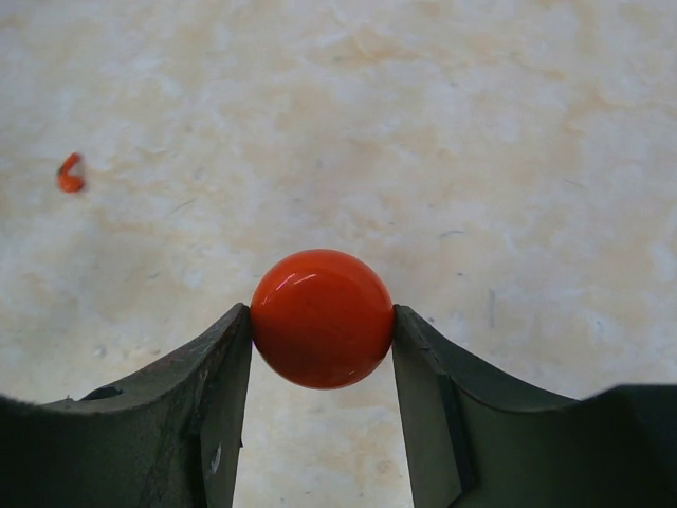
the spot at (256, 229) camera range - 294mm
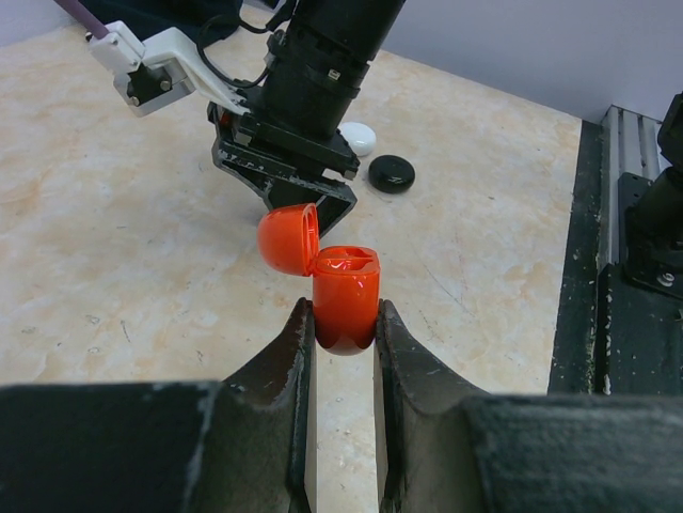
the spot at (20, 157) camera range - 387mm
